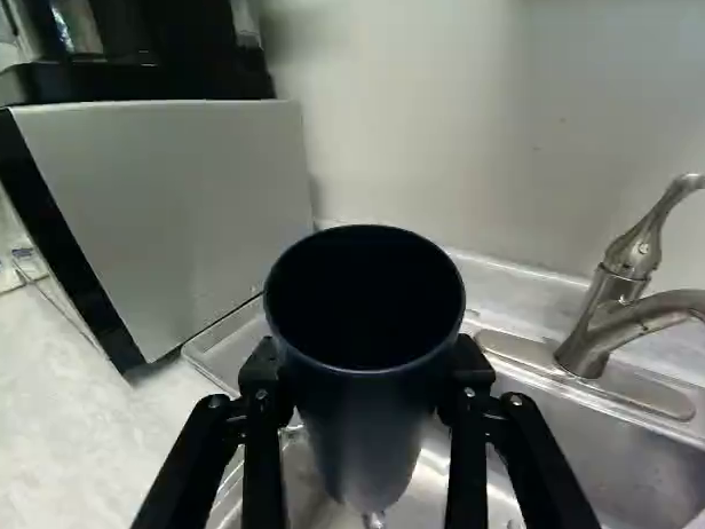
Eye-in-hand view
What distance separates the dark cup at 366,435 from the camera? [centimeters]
10.8 cm.
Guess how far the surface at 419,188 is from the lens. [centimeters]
48.5 cm.
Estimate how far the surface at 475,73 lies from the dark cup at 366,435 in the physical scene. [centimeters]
45.8 cm.
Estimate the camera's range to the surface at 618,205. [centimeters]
34.8 cm.
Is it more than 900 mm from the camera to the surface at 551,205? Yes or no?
No.
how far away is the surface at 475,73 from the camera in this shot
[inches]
14.9 in.
